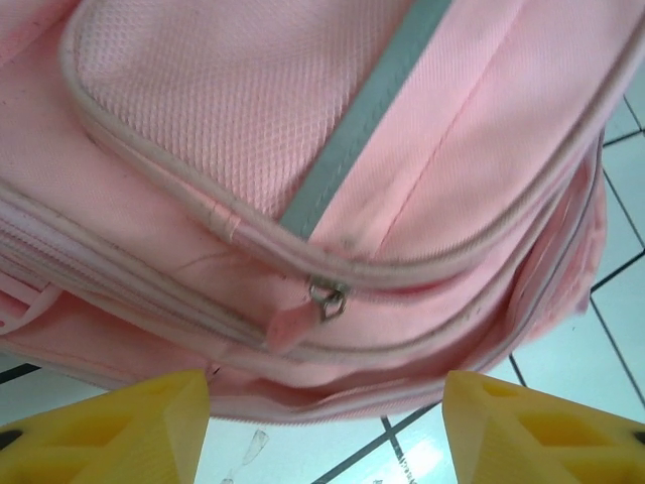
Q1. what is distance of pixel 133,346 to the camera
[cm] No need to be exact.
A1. 13

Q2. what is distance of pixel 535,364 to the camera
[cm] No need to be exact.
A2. 26

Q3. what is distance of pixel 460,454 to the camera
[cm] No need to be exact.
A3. 8

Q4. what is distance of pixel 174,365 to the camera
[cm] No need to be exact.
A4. 13

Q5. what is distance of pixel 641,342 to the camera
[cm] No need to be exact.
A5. 30

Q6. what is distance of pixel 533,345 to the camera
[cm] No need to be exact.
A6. 26

